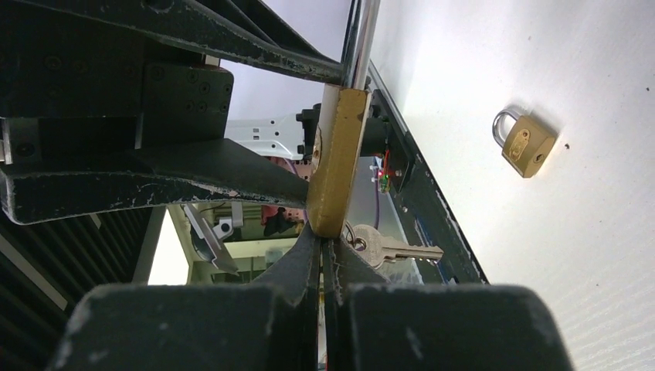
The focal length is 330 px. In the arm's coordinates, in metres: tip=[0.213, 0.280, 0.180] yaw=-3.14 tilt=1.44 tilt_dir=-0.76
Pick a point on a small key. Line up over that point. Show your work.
Small key: at (383, 249)
Going straight down, the gripper lands at: (637, 209)
Error right in the image ≈ 0.014 m (as if seen from straight overhead; perspective puts the point's pixel left of the landing spot)
Error up in the image ≈ -0.009 m
Image right, in the arm's axes = (cos(yaw), sin(yaw)) = (cos(-3.14), sin(-3.14)) = (-1.000, -0.002)
Image up, in the arm's axes = (-sin(yaw), cos(yaw)) = (0.002, -1.000)
Move = error right × image right + error up × image up = 0.014 × (-1.000, -0.002) + (-0.009) × (0.002, -1.000) = (-0.014, 0.009) m
Goal = tip + move = (0.213, 0.280) + (-0.014, 0.009) = (0.199, 0.289) m
Length of the move = √((-0.014)² + 0.009²) = 0.017 m
Lined up before moving (within 0.02 m)? 0.017 < 0.02, so yes
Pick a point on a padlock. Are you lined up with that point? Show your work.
Padlock: at (528, 143)
Going straight down, the gripper lands at: (637, 209)
Error right in the image ≈ -0.069 m
Error up in the image ≈ 0.035 m
Image right, in the arm's axes = (cos(yaw), sin(yaw)) = (cos(-3.14), sin(-3.14)) = (-1.000, -0.002)
Image up, in the arm's axes = (-sin(yaw), cos(yaw)) = (0.002, -1.000)
Move = error right × image right + error up × image up = -0.069 × (-1.000, -0.002) + 0.035 × (0.002, -1.000) = (0.069, -0.035) m
Goal = tip + move = (0.213, 0.280) + (0.069, -0.035) = (0.282, 0.245) m
Length of the move = √(0.069² + (-0.035)²) = 0.077 m
Lined up (within 0.02 m)? 0.077 ≥ 0.02, so no
